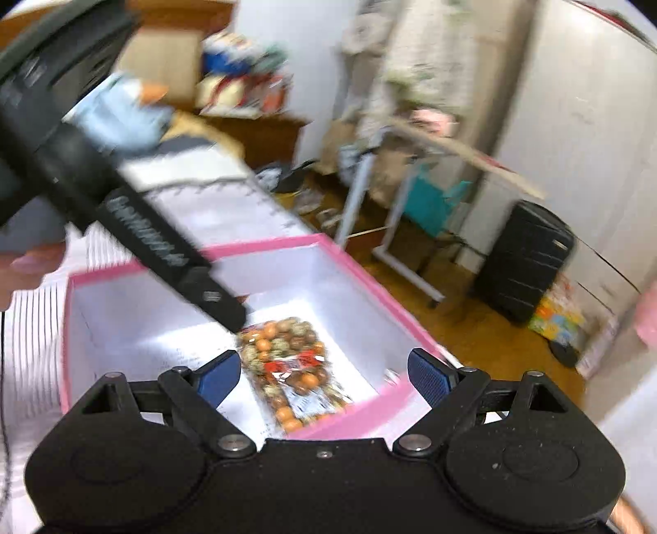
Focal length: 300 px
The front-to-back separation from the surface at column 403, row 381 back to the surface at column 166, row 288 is 51 mm.
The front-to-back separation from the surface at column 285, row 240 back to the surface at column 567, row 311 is 799 mm.
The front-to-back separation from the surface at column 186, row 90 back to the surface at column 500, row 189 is 303 mm.
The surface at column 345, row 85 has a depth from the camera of 1564 mm.
